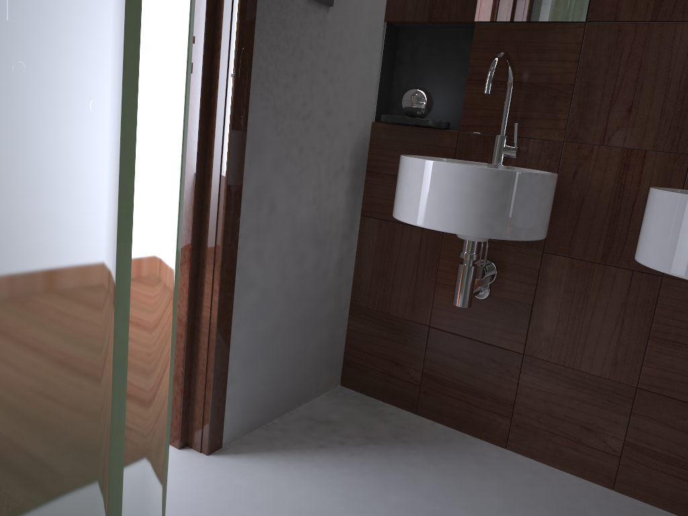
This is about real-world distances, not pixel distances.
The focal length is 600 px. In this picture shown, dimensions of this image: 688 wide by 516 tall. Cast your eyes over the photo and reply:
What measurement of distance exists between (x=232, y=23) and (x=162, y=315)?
3.88 feet

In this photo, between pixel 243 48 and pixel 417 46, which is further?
pixel 417 46

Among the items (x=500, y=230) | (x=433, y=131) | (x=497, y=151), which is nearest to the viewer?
(x=500, y=230)

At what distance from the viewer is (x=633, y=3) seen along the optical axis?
1536 mm

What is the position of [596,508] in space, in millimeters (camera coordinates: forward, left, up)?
(1609, -681, -676)

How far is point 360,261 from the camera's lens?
82.0 inches

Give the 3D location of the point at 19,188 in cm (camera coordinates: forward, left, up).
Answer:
(31, 17, 4)

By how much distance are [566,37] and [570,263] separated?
2.05ft

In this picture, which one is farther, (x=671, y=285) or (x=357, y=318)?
(x=357, y=318)

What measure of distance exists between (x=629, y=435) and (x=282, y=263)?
1.09 meters

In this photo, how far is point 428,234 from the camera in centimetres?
193

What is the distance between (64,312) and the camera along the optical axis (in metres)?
0.34

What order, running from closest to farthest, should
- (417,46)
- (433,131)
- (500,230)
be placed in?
(500,230) < (433,131) < (417,46)

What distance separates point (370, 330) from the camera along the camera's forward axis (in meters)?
2.09

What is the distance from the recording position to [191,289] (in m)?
1.56

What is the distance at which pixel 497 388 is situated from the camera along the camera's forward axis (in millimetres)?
1859

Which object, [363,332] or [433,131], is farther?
[363,332]

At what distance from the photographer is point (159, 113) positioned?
0.37 metres

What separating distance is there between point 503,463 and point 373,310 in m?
0.64

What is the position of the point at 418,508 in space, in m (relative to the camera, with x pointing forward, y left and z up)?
(1.52, -0.19, -0.64)

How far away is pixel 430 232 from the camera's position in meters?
1.92

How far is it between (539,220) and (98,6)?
51.5 inches

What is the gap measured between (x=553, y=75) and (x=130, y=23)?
155cm
